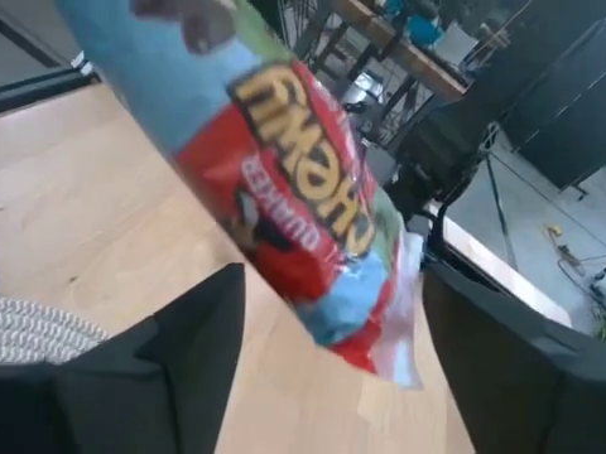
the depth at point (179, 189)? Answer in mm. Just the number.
384
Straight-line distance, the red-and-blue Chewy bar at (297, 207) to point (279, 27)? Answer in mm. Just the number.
443
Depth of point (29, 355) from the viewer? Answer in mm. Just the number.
222
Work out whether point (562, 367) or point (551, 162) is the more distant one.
point (551, 162)
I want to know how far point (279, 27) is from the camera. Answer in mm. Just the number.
446
